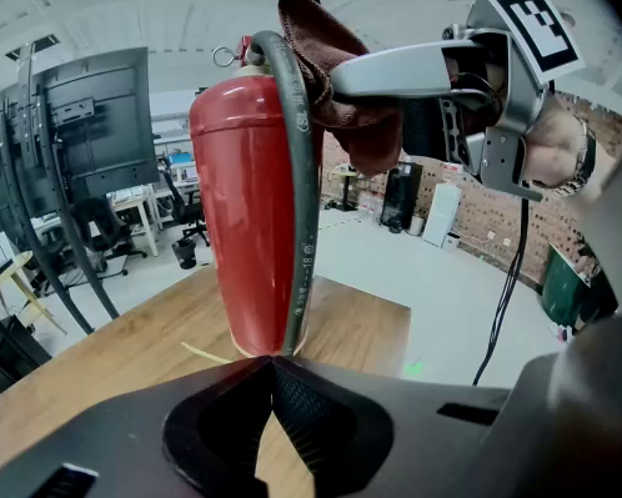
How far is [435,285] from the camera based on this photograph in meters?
1.927

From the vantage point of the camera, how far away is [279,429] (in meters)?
0.207

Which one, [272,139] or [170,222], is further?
[170,222]

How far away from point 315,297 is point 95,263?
3.526ft

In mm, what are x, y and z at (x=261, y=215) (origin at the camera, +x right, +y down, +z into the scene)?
(-38, -27, 145)

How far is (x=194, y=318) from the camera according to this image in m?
0.361

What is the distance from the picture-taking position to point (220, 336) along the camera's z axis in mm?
335

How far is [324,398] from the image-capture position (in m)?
0.063

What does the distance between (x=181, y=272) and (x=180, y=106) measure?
10.200 feet

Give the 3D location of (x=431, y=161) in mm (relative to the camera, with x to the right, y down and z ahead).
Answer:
(1918, -1347, 2695)

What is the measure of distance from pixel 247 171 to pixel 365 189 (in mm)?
3646

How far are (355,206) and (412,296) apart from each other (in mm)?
2435

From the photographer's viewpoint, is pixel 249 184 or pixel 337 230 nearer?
pixel 249 184

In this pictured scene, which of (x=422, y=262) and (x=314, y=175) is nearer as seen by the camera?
(x=314, y=175)

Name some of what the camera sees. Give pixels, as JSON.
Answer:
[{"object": "brownish-maroon fuzzy cloth", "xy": [365, 131]}]

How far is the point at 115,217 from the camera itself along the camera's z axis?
1263 millimetres

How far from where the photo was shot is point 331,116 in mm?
110

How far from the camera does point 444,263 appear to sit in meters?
2.340
